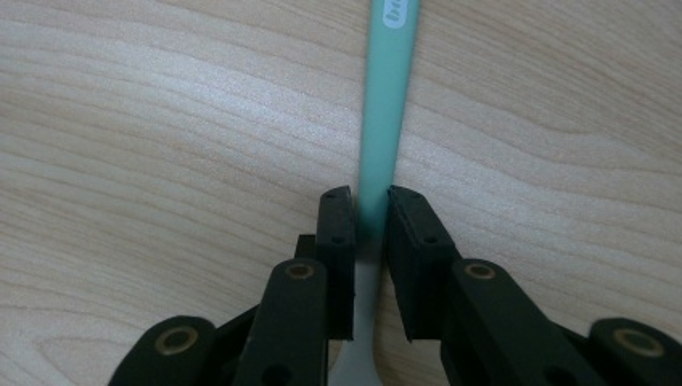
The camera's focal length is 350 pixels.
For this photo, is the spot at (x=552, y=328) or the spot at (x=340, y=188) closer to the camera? The spot at (x=552, y=328) is in front.
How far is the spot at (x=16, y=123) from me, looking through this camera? Around 4.6 in.
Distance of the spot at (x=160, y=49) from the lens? I'd say 4.5 in.
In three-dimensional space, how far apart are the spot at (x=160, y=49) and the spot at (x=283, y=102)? They're about 1.8 in apart.
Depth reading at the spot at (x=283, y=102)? The depth is 4.5 in.
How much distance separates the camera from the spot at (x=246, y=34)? The camera is 4.5 in from the spot at (x=246, y=34).
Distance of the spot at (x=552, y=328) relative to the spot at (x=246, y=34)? roughly 4.5 in
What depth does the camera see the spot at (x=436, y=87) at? The spot at (x=436, y=87) sits about 4.5 in away.
